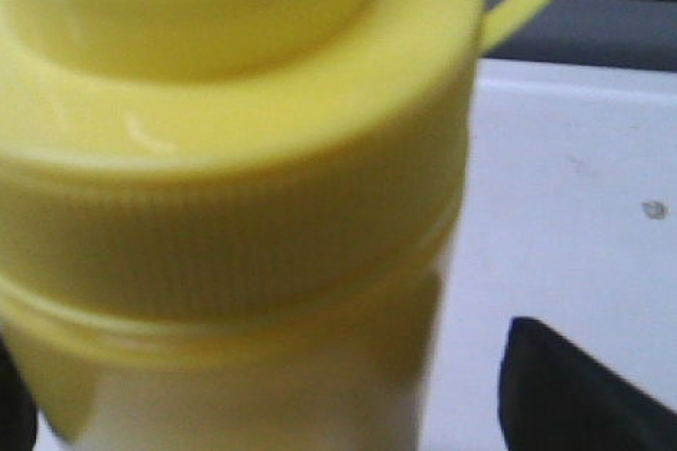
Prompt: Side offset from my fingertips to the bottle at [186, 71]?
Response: Left: 1 centimetre

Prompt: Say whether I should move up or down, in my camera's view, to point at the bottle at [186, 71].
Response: Up

